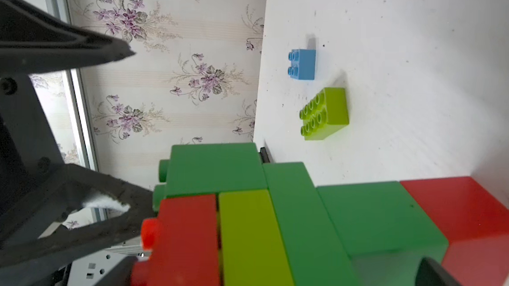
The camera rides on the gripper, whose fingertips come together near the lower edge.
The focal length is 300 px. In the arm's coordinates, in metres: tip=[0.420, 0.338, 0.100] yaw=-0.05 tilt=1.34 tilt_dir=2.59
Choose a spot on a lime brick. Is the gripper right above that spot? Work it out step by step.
Lime brick: pixel (326, 113)
Where the gripper would land: (459, 250)
Offset right in the image ≈ -0.137 m
Offset up in the image ≈ 0.047 m
Image right, in the arm's axes = (cos(yaw), sin(yaw)) = (cos(-0.05), sin(-0.05)) = (0.999, -0.050)
Image up, in the arm's axes = (-sin(yaw), cos(yaw)) = (0.050, 0.999)
Move = offset right × image right + offset up × image up = -0.137 × (0.999, -0.050) + 0.047 × (0.050, 0.999) = (-0.135, 0.054) m
New position = tip + move = (0.420, 0.338) + (-0.135, 0.054) = (0.285, 0.392) m
Length of the move = √((-0.135)² + 0.054²) = 0.145 m
Lined up (within 0.02 m)? 0.145 ≥ 0.02, so no
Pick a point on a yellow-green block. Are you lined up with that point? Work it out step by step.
Yellow-green block: pixel (250, 255)
Where the gripper would land: (459, 250)
Offset right in the image ≈ 0.009 m, ignoring height (the point only appears left of the landing spot because of the viewpoint)
Offset up in the image ≈ 0.010 m
Image right, in the arm's axes = (cos(yaw), sin(yaw)) = (cos(-0.05), sin(-0.05)) = (0.999, -0.050)
Image up, in the arm's axes = (-sin(yaw), cos(yaw)) = (0.050, 0.999)
Move = offset right × image right + offset up × image up = 0.009 × (0.999, -0.050) + 0.010 × (0.050, 0.999) = (0.009, 0.010) m
New position = tip + move = (0.420, 0.338) + (0.009, 0.010) = (0.429, 0.348) m
Length of the move = √(0.009² + 0.010²) = 0.013 m
Lined up (within 0.02 m)? 0.013 < 0.02, so yes
